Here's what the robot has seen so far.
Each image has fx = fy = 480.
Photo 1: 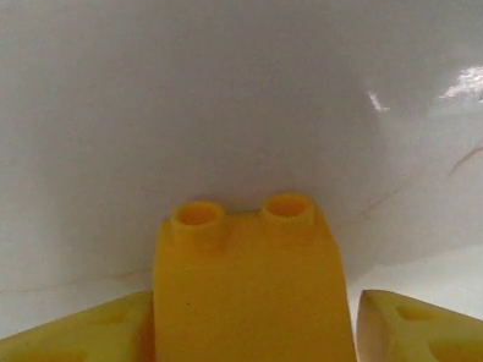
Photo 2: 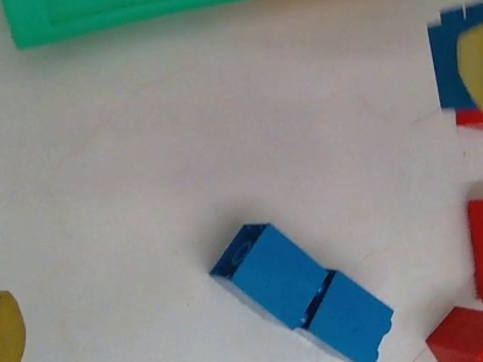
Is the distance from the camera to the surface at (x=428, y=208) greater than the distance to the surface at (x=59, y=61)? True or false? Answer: true
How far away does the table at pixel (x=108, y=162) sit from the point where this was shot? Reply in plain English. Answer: Around 229 millimeters.
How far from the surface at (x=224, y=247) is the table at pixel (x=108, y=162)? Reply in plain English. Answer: Close to 71 millimeters.
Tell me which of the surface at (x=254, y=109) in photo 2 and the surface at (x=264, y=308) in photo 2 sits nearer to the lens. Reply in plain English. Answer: The surface at (x=264, y=308) in photo 2 is closest.
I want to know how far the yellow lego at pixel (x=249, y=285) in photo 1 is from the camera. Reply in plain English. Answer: 81 millimeters or so.
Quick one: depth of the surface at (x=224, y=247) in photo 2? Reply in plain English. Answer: Roughly 246 millimeters.
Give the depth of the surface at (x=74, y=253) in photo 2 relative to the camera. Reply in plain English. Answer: 221 millimeters.
